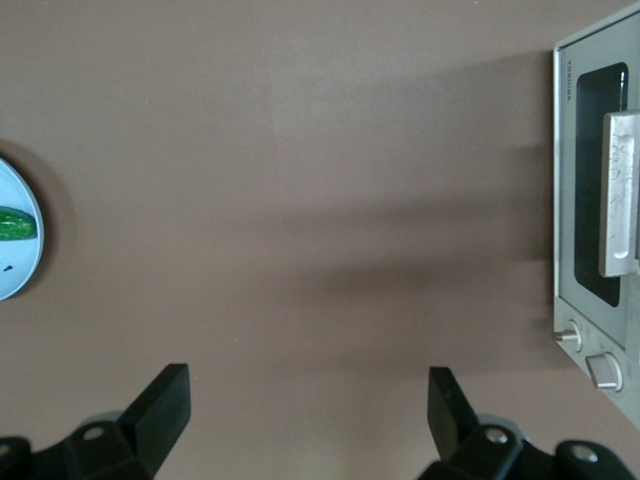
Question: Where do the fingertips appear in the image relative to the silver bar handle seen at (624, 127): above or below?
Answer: below

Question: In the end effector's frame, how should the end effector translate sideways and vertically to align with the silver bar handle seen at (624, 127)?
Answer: right by 0.228 m, up by 0.110 m

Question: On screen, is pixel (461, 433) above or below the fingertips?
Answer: below

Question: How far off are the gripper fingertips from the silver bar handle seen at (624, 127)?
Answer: 0.307 m

